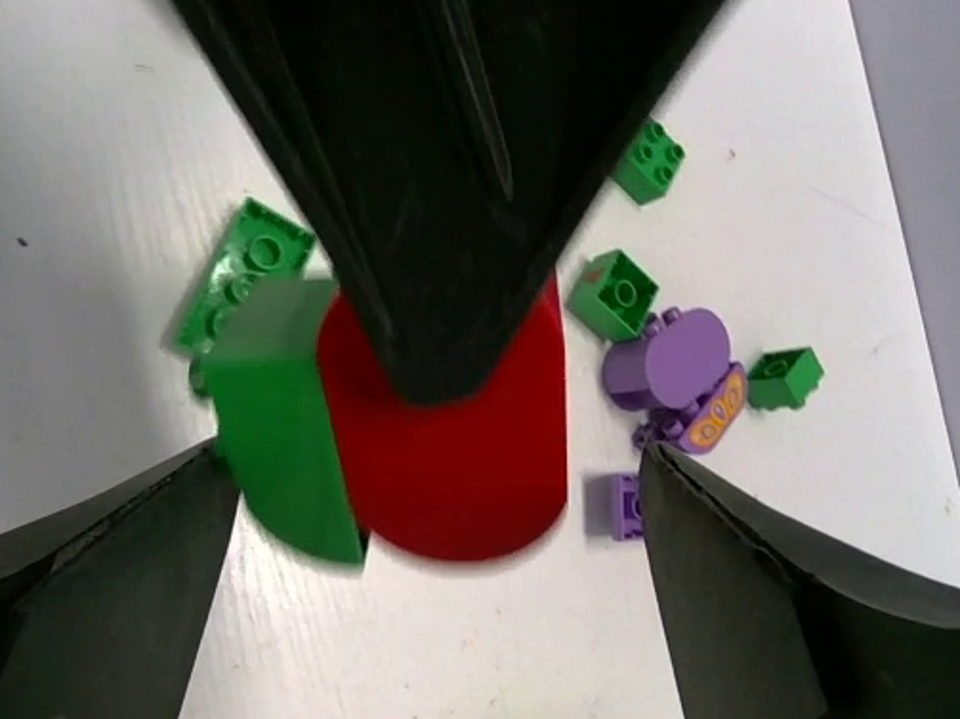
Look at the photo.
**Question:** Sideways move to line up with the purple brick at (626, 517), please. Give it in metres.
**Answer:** Right by 0.081 m.

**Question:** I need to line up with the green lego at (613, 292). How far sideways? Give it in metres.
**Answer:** Right by 0.076 m.

